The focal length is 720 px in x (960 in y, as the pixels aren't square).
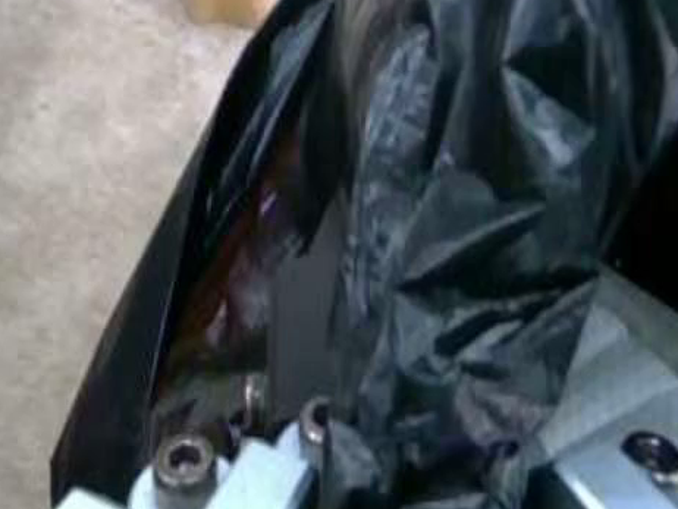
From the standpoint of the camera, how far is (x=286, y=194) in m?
0.137

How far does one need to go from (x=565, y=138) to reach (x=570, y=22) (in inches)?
0.40

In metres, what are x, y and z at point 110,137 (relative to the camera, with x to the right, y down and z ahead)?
(-0.197, -0.076, 0.608)

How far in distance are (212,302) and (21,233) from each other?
463mm

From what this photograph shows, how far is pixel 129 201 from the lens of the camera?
58.4cm

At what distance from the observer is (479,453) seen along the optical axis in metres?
0.085

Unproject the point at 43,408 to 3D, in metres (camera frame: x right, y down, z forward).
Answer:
(-0.205, 0.080, 0.485)

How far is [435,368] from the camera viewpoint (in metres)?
0.084

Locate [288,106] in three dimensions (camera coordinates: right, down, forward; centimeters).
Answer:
(-1.0, -2.2, 14.3)

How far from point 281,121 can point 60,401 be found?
15.91 inches

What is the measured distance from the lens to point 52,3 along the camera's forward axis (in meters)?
0.657

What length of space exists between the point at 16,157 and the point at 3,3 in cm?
14.0

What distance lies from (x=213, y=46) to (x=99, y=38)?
10.8 cm

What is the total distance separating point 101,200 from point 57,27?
0.156 m

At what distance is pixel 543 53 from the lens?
8.6cm

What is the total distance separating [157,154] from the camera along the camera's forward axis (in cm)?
61.4

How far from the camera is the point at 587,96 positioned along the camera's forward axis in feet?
0.285

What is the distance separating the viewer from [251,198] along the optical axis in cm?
14.1
